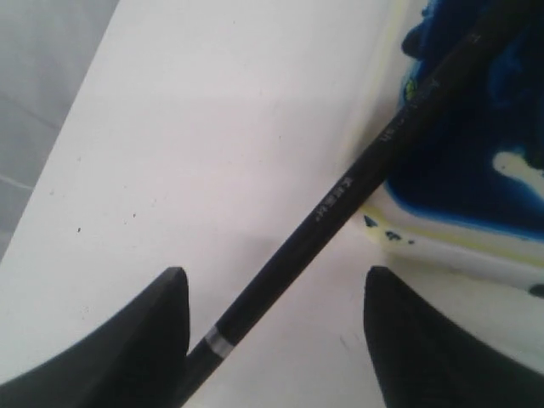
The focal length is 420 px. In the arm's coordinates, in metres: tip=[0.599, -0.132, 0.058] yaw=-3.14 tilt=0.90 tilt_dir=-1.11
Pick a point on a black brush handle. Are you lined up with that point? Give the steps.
Black brush handle: pixel (505, 19)
Spot straight below the gripper: (322, 310)
Error right in the picture ≈ 0.074 m
Error up in the picture ≈ 0.091 m
Picture right, in the arm's axes = (cos(yaw), sin(yaw)) = (cos(-3.14), sin(-3.14)) = (-1.000, -0.002)
Picture up, in the arm's axes = (-sin(yaw), cos(yaw)) = (0.002, -1.000)
Move = error right · picture right + error up · picture up = 0.074 · (-1.000, -0.002) + 0.091 · (0.002, -1.000) = (-0.074, -0.091) m
Goal = tip + move = (0.599, -0.132) + (-0.074, -0.091) = (0.525, -0.223) m
Distance to move = √((-0.074)² + (-0.091)²) = 0.117 m
Lined up (within 0.02 m)? 0.117 ≥ 0.02, so no
